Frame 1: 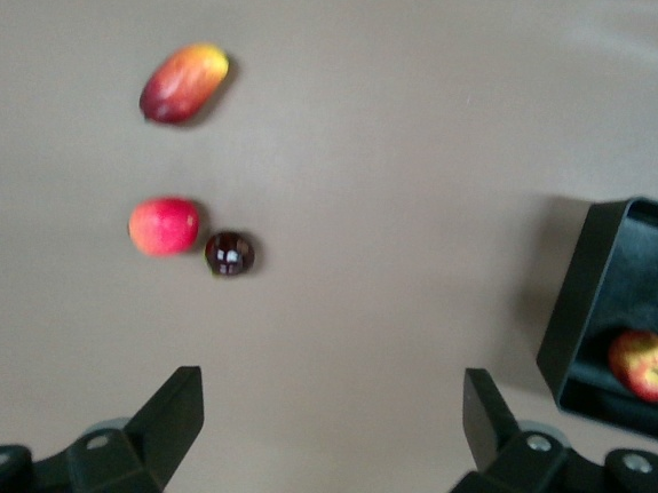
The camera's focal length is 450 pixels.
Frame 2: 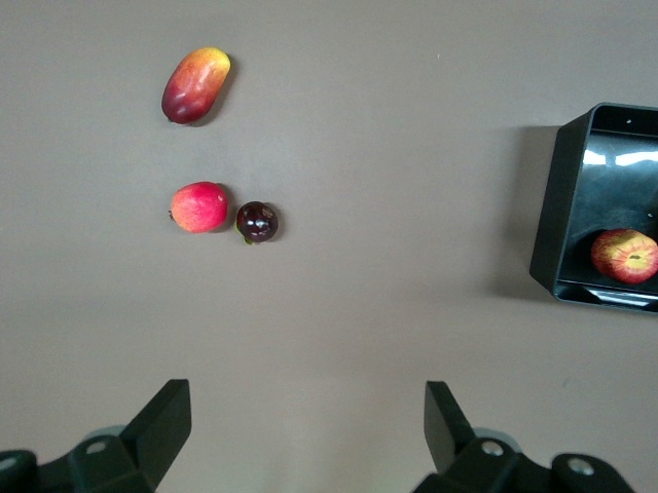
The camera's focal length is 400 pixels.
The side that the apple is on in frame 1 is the right.
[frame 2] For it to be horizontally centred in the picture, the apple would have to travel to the left.
